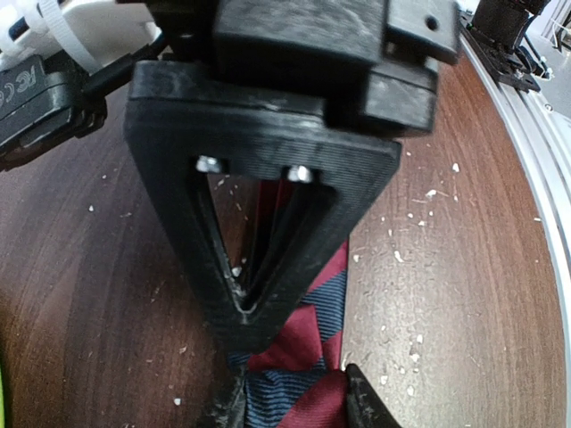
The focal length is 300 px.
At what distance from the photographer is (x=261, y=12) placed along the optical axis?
1.47 inches

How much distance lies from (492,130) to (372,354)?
0.639ft

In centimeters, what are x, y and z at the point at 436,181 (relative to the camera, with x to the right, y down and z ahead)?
(8.4, -2.4, 16.2)

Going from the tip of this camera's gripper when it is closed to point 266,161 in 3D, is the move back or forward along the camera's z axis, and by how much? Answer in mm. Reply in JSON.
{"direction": "back", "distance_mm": 29}

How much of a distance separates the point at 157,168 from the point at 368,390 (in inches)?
3.10

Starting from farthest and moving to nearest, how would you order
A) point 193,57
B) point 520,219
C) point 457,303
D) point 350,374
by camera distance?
point 520,219 → point 457,303 → point 350,374 → point 193,57

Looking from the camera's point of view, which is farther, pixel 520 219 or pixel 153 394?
pixel 520 219

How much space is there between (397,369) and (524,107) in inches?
10.92

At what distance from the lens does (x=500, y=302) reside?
0.415 feet

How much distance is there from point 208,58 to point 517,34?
37.8 cm

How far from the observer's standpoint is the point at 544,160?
18.5cm

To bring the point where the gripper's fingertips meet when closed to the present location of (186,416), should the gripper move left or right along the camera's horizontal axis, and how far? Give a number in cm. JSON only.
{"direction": "left", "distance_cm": 4.3}

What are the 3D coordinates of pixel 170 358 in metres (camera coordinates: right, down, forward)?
(-0.050, 0.055, 0.108)

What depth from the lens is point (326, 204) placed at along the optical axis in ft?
0.24

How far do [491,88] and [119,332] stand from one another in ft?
1.12

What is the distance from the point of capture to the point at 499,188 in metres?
0.16

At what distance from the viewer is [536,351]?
113mm

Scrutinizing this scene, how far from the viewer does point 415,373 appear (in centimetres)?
11.0

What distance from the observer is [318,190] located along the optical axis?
74 mm

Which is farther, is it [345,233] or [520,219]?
[520,219]

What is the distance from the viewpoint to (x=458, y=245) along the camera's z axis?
5.58 inches

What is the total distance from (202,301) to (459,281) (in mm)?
120

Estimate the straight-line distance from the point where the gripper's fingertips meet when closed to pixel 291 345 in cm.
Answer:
1.3

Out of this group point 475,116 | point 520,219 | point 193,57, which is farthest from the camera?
point 475,116

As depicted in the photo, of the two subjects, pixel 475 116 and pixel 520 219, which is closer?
pixel 520 219

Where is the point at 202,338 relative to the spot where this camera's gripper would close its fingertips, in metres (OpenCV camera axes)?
(-0.039, -0.006, 0.020)

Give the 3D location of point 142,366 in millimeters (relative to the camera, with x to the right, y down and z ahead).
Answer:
(-63, 60, 105)
